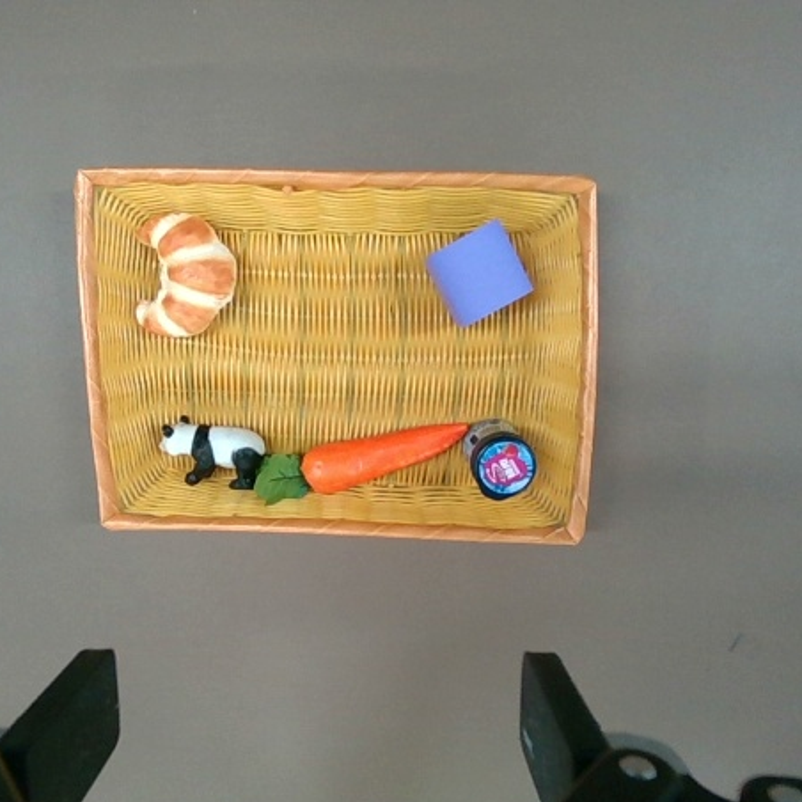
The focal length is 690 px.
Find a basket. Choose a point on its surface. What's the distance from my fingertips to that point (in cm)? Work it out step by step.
Where the fingertips would meet: pixel (319, 693), depth ≈ 16.4 cm
Basket: pixel (334, 345), depth ≈ 59.0 cm
Ahead = object depth - fingertip depth = 59.0 - 16.4 = 42.6 cm
Right of the fingertips ≈ -1.3 cm
Down from the fingertips ≈ -13.8 cm
Total distance = √(ahead² + right² + down²) = √(42.6² + (-1.3)² + (-13.8)²) = 44.8 cm
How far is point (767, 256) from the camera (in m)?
0.568
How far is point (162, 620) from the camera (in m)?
0.639
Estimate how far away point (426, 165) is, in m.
0.566
